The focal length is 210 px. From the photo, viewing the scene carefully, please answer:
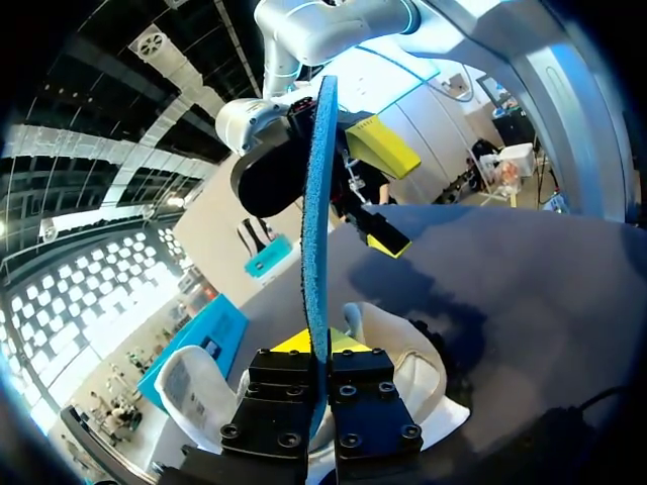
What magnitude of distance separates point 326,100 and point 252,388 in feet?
0.415

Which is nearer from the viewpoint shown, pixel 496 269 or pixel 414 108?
pixel 496 269

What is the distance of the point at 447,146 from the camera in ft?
6.524

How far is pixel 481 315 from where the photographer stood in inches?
6.27

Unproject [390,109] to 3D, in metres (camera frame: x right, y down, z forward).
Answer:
(0.740, -1.487, 1.870)

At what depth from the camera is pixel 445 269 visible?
0.843 ft

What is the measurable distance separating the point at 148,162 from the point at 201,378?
5880 mm

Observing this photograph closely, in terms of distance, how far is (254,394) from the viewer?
0.064m

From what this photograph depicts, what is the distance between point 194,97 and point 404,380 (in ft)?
17.129

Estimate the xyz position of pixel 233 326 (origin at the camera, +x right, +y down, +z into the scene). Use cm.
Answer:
(-27.8, 24.8, 59.6)

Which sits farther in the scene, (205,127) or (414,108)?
(205,127)

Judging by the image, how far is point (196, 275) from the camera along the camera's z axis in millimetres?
3793

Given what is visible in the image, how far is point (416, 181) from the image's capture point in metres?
2.122

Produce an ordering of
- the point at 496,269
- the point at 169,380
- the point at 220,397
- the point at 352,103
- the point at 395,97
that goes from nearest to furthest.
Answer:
1. the point at 169,380
2. the point at 220,397
3. the point at 496,269
4. the point at 395,97
5. the point at 352,103

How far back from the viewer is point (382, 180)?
153.5 cm

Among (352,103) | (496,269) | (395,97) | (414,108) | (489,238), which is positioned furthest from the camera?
(414,108)

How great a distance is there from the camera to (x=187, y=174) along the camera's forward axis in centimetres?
518.6

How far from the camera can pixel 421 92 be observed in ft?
5.793

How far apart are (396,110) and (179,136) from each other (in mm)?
5168

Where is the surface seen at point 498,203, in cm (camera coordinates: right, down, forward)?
(153.0, -38.1, 135.2)

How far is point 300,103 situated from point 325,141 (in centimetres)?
8.8

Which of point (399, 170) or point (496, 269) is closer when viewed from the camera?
point (399, 170)

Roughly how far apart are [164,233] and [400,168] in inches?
291.98
